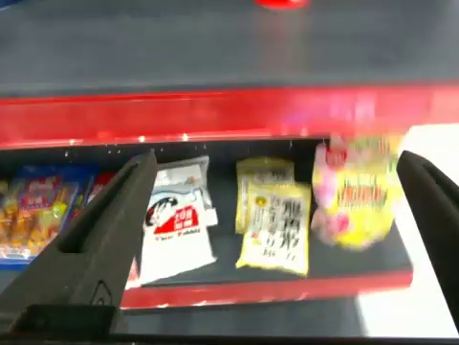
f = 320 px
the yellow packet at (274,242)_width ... 4.7 inches
